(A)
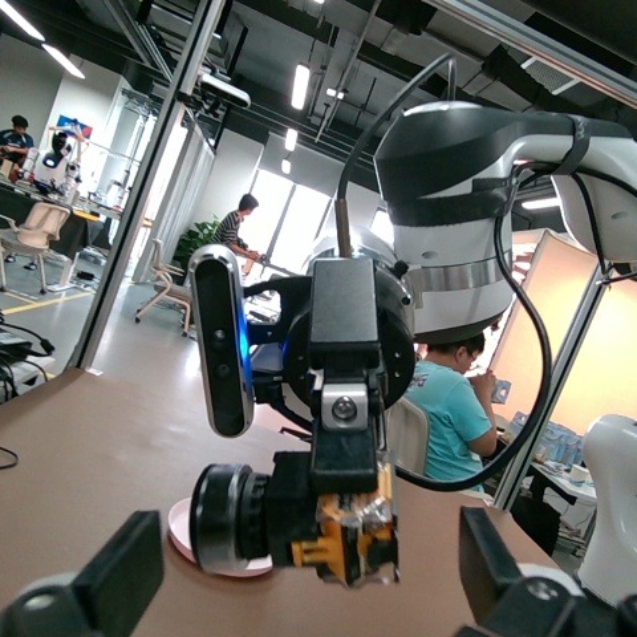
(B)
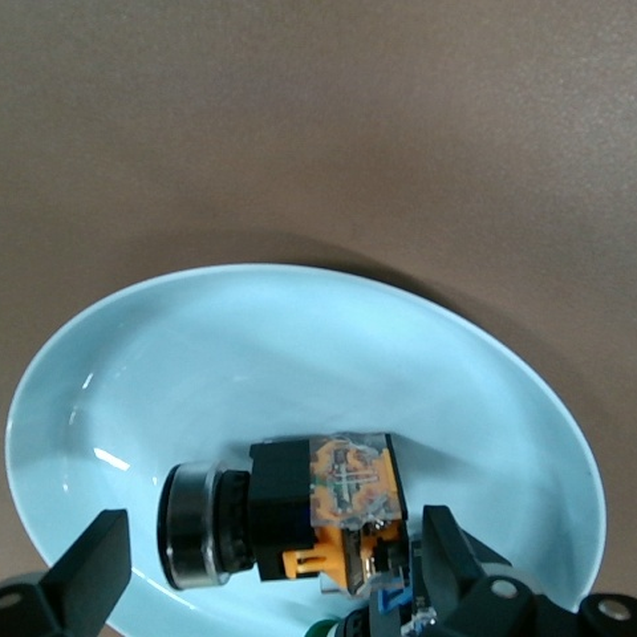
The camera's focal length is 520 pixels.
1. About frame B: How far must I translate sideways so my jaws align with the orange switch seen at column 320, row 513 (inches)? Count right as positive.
0.5
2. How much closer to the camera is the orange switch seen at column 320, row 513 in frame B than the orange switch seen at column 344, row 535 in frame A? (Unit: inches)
2.7
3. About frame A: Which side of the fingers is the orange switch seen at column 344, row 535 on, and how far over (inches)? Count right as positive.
0.4
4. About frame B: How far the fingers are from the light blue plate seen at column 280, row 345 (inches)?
2.3
